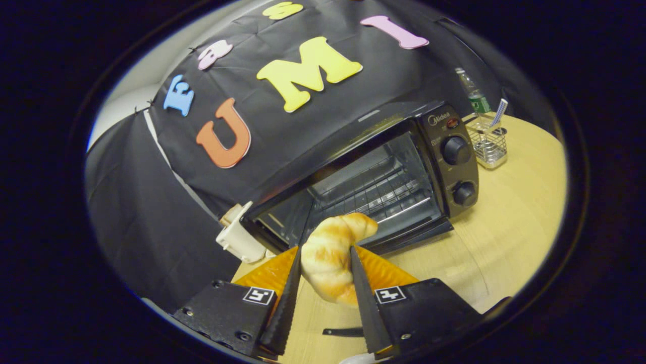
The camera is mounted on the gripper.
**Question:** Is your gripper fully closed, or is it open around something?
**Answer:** Open around something

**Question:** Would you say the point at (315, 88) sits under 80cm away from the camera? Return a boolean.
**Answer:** true

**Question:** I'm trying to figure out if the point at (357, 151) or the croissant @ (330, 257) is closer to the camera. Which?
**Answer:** the croissant @ (330, 257)

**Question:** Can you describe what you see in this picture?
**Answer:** My gripper is holding a piece of bread in front of an open black oven on a wooden table, with colourful letters on a dark cloth behind it.

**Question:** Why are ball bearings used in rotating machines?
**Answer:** They reduce friction between moving parts so that shafts and wheels turn smoothly.

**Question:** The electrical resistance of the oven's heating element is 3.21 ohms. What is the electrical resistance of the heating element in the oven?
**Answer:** 3.21 ohms

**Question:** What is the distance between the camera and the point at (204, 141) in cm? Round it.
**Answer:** ~60cm

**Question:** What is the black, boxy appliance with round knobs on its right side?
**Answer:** It is a toaster oven.

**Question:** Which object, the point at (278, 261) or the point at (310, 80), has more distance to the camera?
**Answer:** the point at (310, 80)

